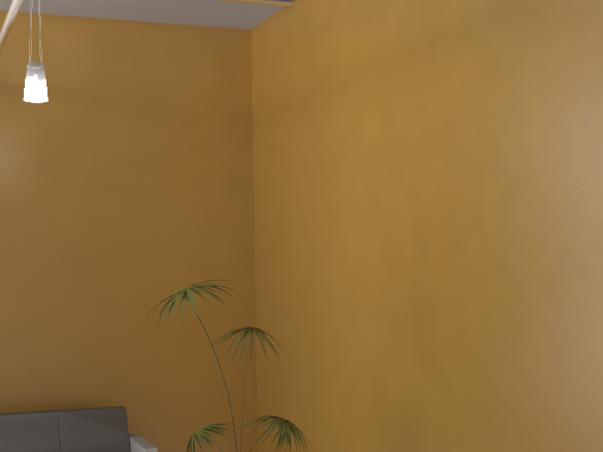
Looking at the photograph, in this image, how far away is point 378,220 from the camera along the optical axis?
275 inches

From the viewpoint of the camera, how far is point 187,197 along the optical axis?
911 cm

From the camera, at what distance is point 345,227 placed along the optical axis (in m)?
7.50

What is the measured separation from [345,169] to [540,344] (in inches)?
105

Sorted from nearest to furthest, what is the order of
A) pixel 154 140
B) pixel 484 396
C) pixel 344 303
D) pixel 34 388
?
pixel 484 396, pixel 344 303, pixel 34 388, pixel 154 140

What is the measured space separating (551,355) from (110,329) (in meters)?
4.79

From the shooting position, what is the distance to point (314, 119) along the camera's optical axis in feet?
26.4

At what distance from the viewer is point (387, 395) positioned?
687 cm

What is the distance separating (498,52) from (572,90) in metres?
0.73

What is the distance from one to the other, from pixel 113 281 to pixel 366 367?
113 inches

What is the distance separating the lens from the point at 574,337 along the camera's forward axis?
5.02 meters

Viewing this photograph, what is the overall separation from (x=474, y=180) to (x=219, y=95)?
4.08 m

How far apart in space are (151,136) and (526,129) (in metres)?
4.56

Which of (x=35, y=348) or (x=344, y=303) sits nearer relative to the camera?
(x=344, y=303)

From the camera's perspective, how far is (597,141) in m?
4.86

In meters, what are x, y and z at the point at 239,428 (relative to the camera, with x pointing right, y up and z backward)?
(-0.63, -2.04, -9.22)

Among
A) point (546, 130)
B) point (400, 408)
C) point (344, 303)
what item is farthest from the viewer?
point (344, 303)

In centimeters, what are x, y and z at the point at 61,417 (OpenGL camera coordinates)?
(-217, -173, -814)

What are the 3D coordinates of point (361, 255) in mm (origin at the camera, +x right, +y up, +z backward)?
(468, -229, -7235)

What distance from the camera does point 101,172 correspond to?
345 inches

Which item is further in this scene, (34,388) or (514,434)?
(34,388)

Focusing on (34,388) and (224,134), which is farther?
(224,134)

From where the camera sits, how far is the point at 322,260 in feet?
25.9
